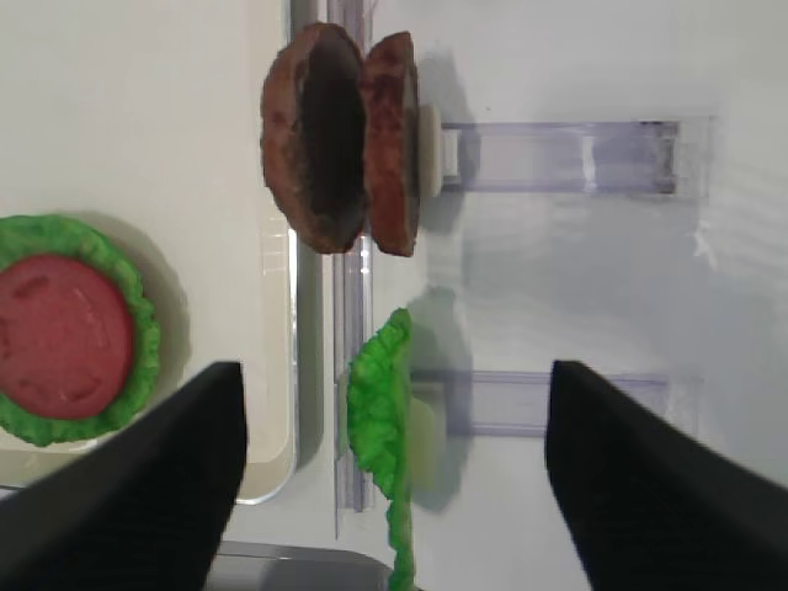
- If the camera pans right, does the tray at column 129, row 120 leave the frame later or earlier than whatever is at the centre right now?
- Earlier.
- Of two statements, 'the tray at column 129, row 120 is left of the centre' and 'the tray at column 129, row 120 is right of the centre', which is true, the first or the second?
- The first.
